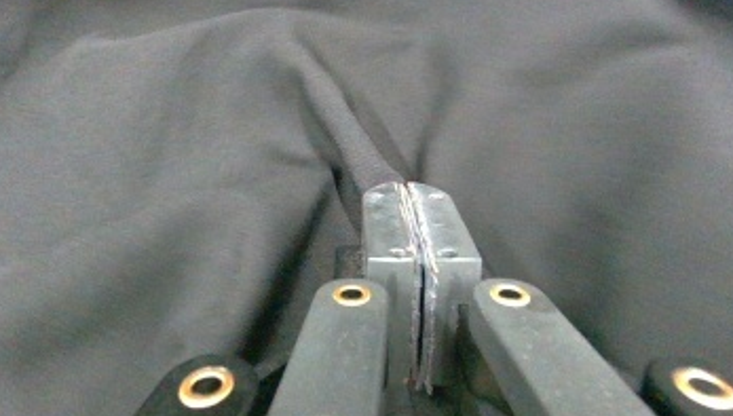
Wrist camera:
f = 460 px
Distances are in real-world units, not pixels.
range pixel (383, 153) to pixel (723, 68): 4.4 in
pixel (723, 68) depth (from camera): 5.7 in
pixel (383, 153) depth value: 5.3 in
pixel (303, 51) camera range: 6.4 in
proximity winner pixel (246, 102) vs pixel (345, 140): pixel (345, 140)
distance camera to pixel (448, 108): 5.8 in
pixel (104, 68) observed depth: 6.5 in
